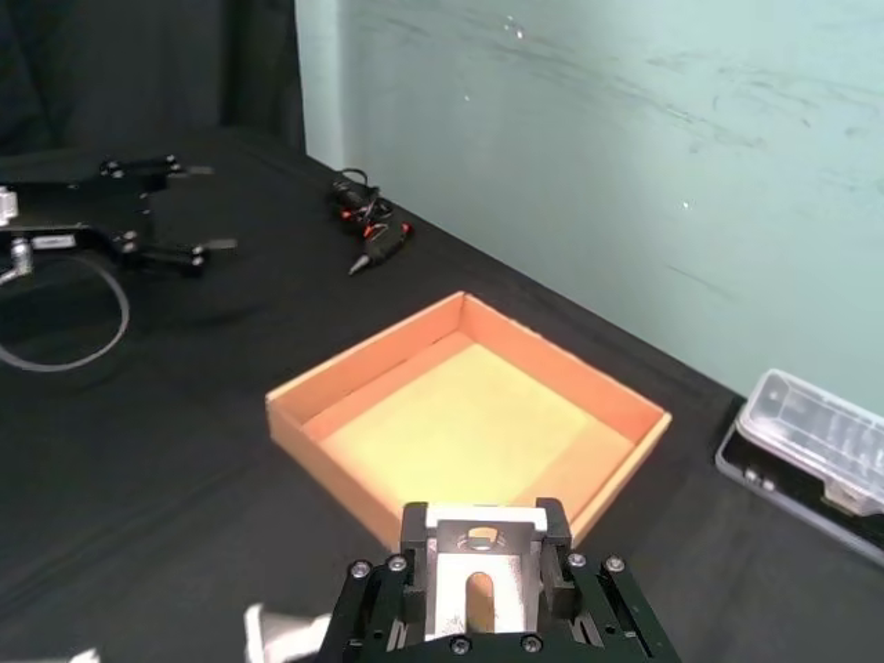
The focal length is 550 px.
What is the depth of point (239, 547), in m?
0.311
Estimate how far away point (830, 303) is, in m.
0.638
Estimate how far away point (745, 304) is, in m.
0.708
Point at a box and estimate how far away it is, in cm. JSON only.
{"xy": [456, 406], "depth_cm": 42.1}
